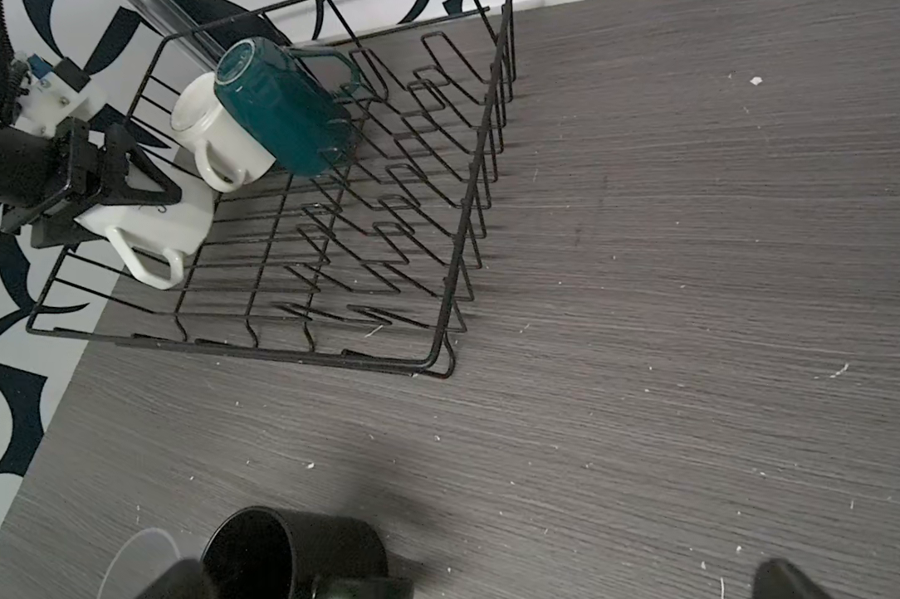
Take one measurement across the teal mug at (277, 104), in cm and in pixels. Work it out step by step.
Physical size ≈ 12.0 cm
Endpoints: (214, 90), (349, 120)
Size in the image = √((349 − 214)² + (120 − 90)²) = 138 px
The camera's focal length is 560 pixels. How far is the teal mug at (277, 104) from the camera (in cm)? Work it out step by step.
Distance = focal length × physical size ÷ size in the image = 560 × 12.0 ÷ 138 = 48.7 cm
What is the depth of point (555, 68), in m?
0.527
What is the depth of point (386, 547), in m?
0.407
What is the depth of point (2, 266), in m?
0.640
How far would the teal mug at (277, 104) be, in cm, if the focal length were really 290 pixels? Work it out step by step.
Distance = focal length × physical size ÷ size in the image = 290 × 12.0 ÷ 138 = 25.2 cm
